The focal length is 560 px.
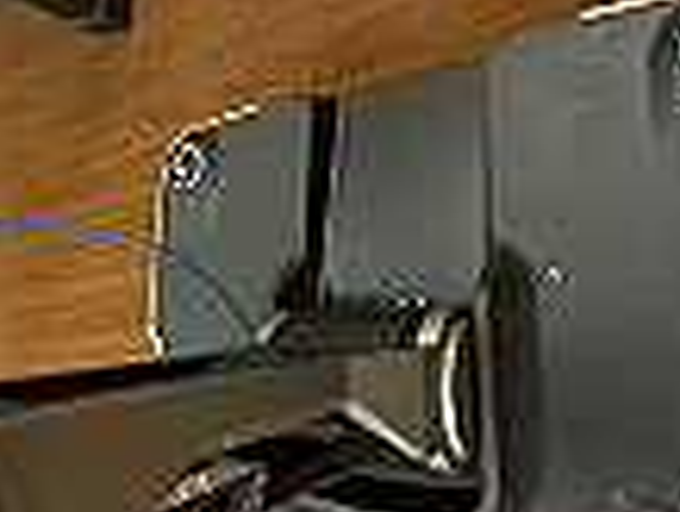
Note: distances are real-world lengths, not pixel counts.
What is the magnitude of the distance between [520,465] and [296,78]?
20.76 inches

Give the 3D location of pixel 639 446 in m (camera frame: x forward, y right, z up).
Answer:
(0.390, 0.210, -0.134)

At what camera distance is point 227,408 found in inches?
9.49

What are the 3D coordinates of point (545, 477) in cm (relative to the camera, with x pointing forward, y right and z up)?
(41.2, 15.2, -16.4)

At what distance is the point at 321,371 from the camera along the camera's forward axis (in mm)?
309

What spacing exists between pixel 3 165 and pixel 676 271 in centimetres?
118.5

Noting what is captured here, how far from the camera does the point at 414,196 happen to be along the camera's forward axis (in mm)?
559

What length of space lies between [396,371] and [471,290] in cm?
16.5

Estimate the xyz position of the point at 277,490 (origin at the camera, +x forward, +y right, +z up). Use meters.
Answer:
(0.313, -0.035, -0.131)

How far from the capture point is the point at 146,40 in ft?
3.145

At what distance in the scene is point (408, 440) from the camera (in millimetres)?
362

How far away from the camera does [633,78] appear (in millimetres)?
429

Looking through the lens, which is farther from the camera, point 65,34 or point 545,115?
point 65,34

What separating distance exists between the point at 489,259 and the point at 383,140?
0.202 m

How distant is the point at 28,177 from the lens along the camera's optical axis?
1.084 metres

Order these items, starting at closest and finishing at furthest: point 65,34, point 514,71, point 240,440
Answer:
1. point 240,440
2. point 514,71
3. point 65,34

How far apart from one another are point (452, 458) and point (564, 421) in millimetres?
92

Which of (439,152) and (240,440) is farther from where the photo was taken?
(439,152)

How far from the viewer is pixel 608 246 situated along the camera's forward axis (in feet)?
1.383

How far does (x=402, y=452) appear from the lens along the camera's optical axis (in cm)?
37.7

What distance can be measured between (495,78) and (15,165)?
3.234 feet

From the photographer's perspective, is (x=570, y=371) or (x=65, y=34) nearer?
(x=570, y=371)

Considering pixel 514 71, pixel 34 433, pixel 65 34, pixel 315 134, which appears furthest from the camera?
pixel 65 34
